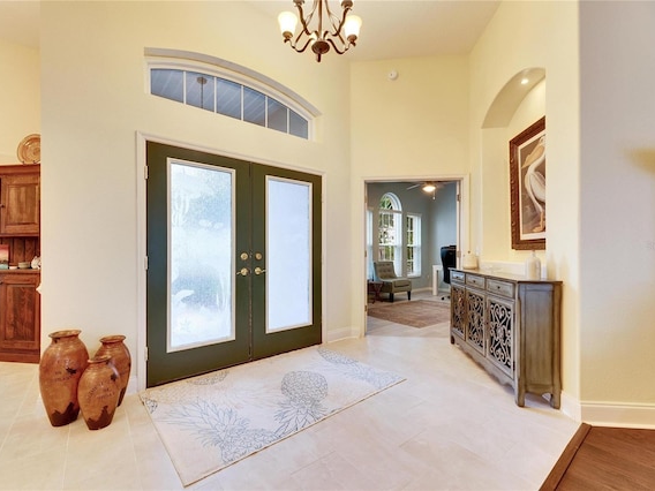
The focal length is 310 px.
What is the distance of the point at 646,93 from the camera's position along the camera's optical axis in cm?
219

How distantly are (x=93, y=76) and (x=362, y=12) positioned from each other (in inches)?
109

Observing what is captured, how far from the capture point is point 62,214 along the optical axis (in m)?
2.30

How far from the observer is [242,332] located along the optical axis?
3.20 metres

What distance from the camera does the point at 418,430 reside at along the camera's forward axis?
2.02 metres

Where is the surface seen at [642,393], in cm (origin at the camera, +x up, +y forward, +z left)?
(-101, 218, -215)

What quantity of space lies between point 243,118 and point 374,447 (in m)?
3.23

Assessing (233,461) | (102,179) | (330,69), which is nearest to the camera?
(233,461)

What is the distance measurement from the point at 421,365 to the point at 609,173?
2.23m

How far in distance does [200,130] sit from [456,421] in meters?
3.22

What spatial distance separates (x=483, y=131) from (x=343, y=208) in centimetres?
196

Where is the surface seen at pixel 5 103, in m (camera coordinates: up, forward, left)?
(1.77, 3.70, 4.00)

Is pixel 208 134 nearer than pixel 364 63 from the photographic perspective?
Yes

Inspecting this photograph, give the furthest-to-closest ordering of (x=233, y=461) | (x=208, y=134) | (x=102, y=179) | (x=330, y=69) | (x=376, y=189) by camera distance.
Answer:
(x=376, y=189) > (x=330, y=69) > (x=208, y=134) > (x=102, y=179) > (x=233, y=461)

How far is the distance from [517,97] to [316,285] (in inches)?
122

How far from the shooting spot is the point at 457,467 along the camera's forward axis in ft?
5.55

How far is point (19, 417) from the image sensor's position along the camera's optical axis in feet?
6.91

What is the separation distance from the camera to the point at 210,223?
301 centimetres

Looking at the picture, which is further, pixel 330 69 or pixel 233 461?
pixel 330 69

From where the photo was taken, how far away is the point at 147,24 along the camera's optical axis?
8.77 feet

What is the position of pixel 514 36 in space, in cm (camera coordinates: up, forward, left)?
(205, 308, -183)

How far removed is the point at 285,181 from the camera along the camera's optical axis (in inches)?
140
